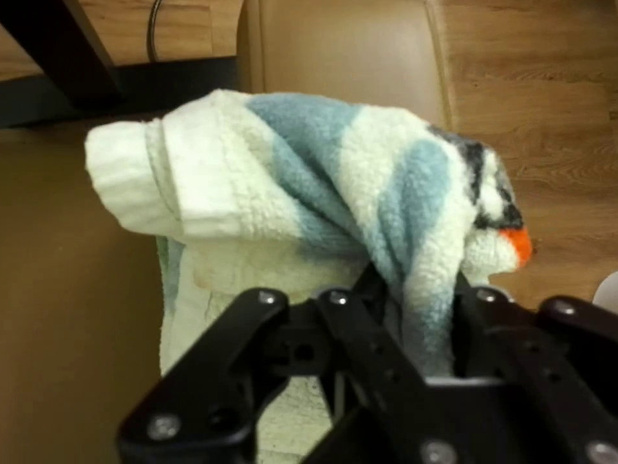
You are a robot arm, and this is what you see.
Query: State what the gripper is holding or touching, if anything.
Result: The black gripper is holding a bunched-up white and blue towel.
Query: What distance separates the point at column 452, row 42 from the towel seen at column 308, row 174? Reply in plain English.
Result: It comes to 0.996 meters.
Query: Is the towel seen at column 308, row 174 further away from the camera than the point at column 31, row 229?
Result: No.
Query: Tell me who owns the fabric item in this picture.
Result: The photo can't tell me who owns it.
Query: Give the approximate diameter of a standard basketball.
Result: About 24 centimetres.
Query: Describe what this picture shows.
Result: A black robotic gripper holds a crumpled white towel with blue stripes and black and orange details, above brown surfaces and a wood-look floor.
